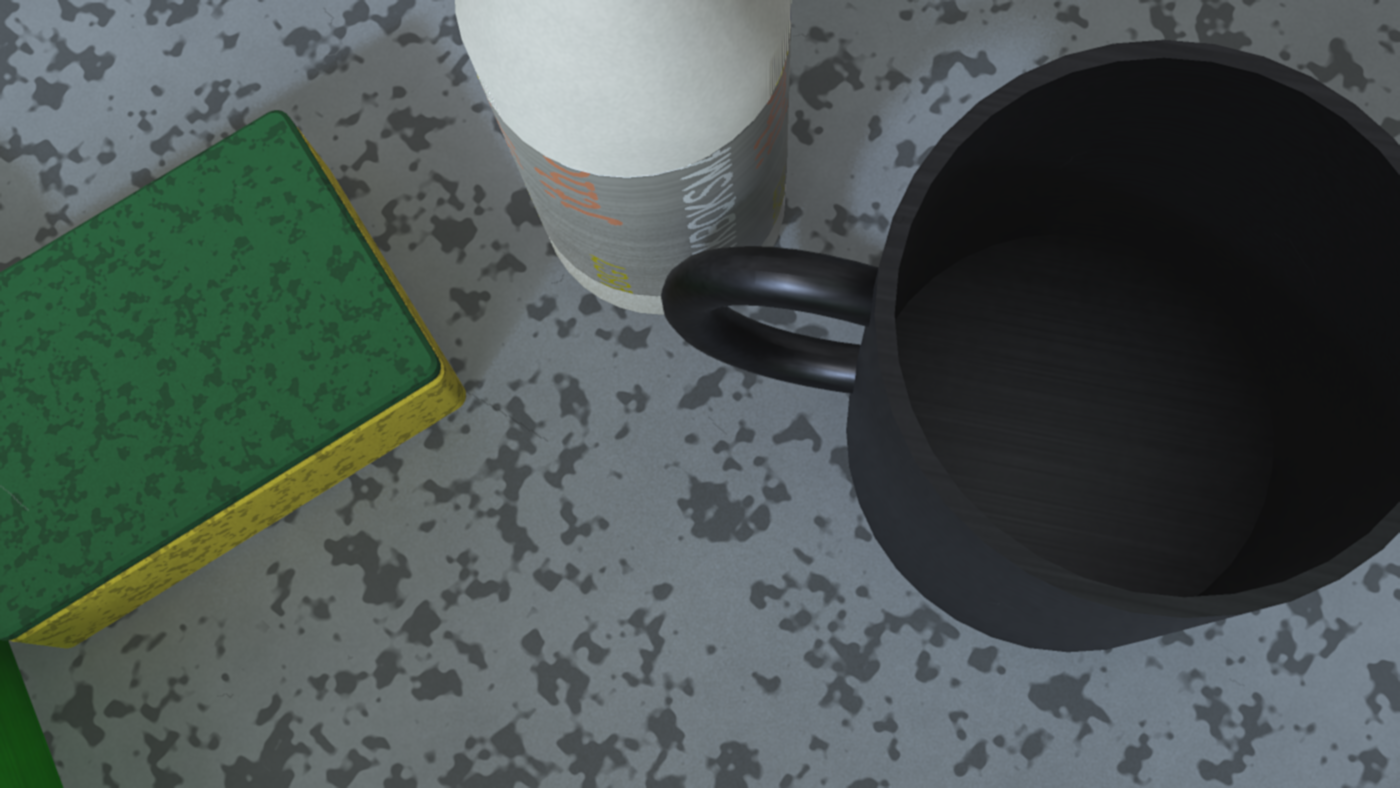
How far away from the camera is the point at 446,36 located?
364 millimetres

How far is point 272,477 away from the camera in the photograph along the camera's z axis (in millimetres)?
314

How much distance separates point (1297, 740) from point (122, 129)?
279mm

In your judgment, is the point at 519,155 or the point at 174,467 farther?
the point at 174,467

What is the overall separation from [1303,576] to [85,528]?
0.707 ft

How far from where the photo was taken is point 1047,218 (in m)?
0.33

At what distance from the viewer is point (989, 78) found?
1.170 ft

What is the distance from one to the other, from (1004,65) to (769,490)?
0.349 ft

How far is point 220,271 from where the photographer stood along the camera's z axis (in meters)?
0.32

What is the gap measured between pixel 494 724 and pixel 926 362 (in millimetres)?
115

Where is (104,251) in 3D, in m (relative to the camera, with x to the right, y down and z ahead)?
(-0.116, -0.028, 0.321)

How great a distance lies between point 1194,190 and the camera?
0.30 m

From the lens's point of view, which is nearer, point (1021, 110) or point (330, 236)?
point (1021, 110)

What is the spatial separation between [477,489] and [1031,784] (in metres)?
0.13

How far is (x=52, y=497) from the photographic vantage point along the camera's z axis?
12.26 inches

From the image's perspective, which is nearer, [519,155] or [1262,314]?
[519,155]

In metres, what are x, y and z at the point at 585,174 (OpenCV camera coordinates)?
(-0.018, -0.035, 0.265)

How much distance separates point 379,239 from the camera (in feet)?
1.16

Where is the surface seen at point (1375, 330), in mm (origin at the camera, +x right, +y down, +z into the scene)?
(114, -11, 277)

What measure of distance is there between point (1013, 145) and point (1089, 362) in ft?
0.24

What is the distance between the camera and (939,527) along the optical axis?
0.26 m
